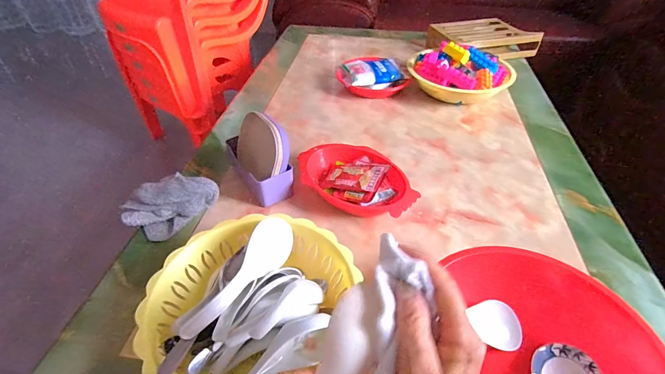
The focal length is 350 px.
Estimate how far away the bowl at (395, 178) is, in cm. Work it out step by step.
Edge pixels: (311, 147), (400, 214)
True size ≈ 19.6 cm
Size in pixels = √((400 - 311)² + (214 - 147)²) = 111 px
Distance = focal length × true size / size in pixels = 350 × 19.6 / 111 = 61.8 cm
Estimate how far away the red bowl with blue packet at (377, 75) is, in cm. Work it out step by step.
Edge pixels: (336, 77), (409, 77)
True size ≈ 19.1 cm
Size in pixels = 409 - 336 = 73 px
Distance = focal length × true size / size in pixels = 350 × 19.1 / 73 = 91.6 cm
